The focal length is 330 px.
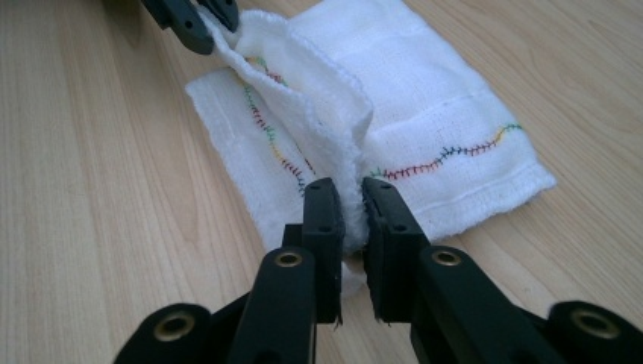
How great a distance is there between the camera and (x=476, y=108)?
146 mm

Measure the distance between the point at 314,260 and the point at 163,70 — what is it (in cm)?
17.7

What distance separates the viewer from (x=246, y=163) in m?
0.156

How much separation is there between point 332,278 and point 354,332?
0.066 m

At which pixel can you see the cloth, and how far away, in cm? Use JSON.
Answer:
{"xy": [423, 114], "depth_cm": 14.5}

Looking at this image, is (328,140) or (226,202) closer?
(328,140)

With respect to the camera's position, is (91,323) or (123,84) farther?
(123,84)

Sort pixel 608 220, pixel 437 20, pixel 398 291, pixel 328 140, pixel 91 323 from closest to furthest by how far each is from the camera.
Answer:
pixel 398 291
pixel 328 140
pixel 91 323
pixel 608 220
pixel 437 20

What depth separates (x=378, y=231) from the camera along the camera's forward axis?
7.9 centimetres

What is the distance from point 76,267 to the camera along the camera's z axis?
0.138 m

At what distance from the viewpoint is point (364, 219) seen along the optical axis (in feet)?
0.304

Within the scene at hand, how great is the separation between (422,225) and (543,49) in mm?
175

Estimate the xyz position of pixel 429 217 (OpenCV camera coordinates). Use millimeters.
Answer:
(43, 14, 129)

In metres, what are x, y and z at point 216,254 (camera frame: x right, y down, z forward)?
(-0.045, 0.031, 0.142)

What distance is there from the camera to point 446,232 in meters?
0.127

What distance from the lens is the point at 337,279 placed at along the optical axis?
75mm

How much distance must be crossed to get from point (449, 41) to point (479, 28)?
0.029 m

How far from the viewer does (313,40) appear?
168 mm
